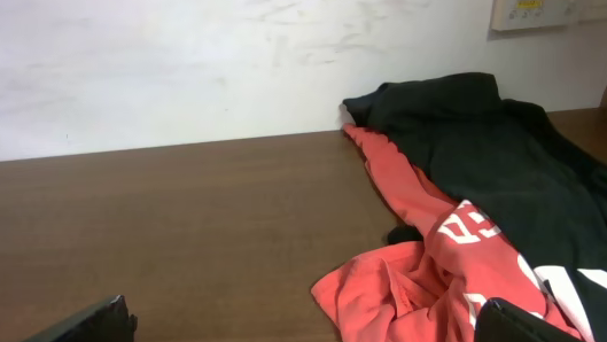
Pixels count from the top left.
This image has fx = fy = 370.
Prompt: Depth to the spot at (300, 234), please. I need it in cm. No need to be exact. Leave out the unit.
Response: 39

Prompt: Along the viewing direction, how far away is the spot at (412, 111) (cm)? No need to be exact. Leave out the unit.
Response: 53

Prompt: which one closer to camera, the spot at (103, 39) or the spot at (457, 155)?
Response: spot at (457, 155)

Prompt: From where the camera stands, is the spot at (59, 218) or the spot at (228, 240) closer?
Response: spot at (228, 240)

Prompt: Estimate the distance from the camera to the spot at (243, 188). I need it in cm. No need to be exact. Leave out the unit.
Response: 48

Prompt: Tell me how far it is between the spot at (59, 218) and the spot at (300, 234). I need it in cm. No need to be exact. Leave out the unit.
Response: 30

